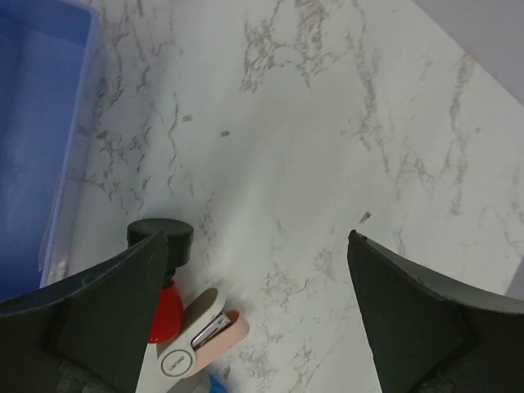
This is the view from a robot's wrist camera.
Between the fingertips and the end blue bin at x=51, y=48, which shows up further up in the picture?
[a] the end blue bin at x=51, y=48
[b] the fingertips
a
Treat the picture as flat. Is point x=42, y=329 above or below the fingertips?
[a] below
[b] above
a
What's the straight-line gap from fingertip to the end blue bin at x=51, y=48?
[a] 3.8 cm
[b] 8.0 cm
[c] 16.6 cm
c
